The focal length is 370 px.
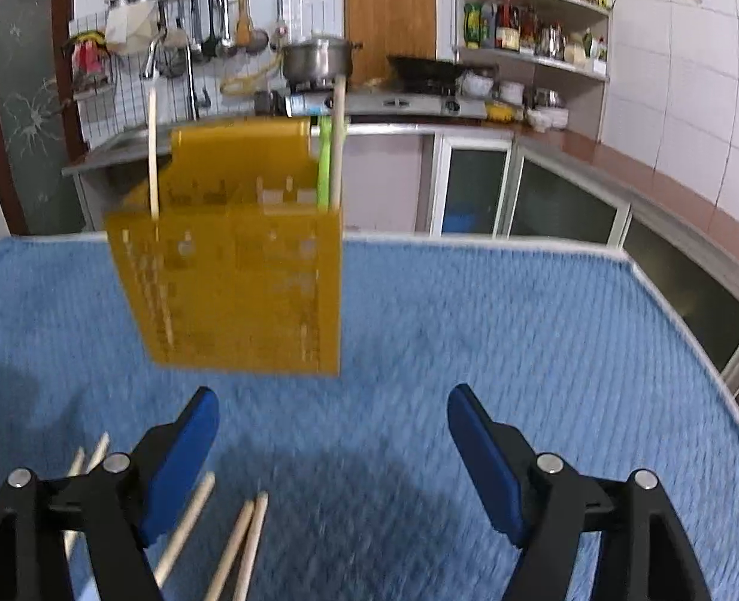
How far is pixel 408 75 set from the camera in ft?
3.812

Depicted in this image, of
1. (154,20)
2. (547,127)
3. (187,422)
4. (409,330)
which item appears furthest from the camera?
(547,127)

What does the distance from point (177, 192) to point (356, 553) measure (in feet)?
0.890

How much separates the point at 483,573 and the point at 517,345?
0.638ft

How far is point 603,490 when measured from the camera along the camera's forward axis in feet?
0.223

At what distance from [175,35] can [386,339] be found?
4.353 feet

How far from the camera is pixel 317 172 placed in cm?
24.7

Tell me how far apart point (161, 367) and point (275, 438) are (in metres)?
0.114

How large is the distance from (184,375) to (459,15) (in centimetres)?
185.3

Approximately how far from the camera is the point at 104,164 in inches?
32.03

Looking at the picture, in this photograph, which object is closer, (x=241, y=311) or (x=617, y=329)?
(x=241, y=311)

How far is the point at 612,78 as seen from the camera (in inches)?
44.42

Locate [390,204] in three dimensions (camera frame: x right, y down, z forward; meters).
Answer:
(0.078, -0.337, 1.273)

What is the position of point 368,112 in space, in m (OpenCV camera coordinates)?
(0.008, -0.585, 1.048)

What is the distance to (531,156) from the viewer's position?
1.101m

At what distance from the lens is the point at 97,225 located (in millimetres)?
932

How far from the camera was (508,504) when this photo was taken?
6.7cm

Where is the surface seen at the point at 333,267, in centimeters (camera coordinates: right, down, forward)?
(-2.1, -1.9, 21.2)

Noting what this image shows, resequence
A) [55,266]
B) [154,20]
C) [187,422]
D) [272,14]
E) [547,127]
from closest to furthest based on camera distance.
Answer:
[187,422] < [55,266] < [154,20] < [272,14] < [547,127]

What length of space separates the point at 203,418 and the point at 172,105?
1.586 metres

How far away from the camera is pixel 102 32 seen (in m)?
0.855

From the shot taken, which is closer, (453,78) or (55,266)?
(55,266)
